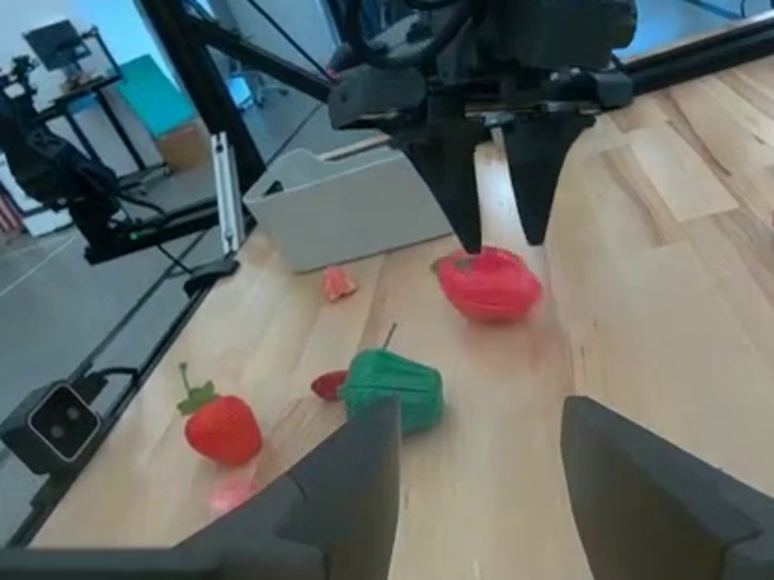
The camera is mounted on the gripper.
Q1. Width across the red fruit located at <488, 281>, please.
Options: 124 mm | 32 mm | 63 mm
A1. 63 mm

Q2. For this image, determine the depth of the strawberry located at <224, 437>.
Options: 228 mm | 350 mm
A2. 350 mm

